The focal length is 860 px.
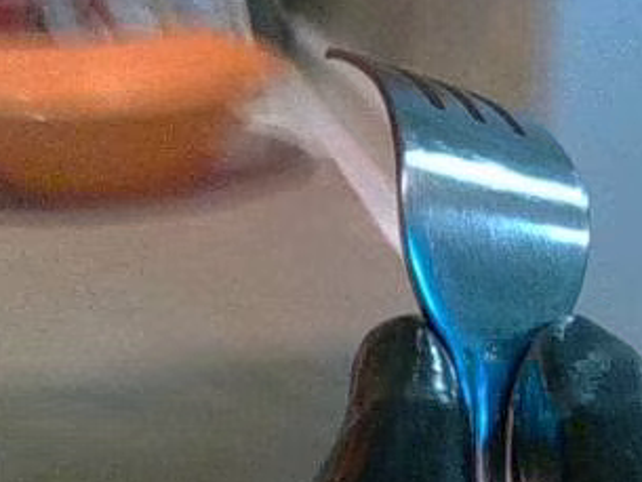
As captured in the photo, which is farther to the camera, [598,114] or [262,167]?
[262,167]

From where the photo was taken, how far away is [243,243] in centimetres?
35.7

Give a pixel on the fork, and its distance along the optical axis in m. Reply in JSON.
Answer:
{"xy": [478, 217], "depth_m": 0.103}

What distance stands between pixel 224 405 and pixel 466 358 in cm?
18.9

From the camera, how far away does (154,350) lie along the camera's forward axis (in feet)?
0.90

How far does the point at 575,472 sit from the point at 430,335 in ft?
0.09

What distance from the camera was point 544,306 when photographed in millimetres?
100

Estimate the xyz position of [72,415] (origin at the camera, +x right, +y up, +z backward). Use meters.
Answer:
(-0.075, -0.054, -0.268)

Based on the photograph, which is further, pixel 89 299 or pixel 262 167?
pixel 262 167

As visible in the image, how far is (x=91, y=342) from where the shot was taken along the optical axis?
0.932ft

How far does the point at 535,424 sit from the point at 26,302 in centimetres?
26.6

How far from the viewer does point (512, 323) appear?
9.7 cm

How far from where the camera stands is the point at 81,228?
0.38 metres

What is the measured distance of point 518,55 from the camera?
27.8 centimetres

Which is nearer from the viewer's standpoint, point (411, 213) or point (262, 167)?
point (411, 213)

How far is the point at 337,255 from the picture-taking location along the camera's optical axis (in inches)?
13.31

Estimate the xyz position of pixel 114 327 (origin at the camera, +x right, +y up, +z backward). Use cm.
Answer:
(-6.8, -2.9, -29.3)

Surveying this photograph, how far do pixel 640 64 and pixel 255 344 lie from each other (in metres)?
0.15
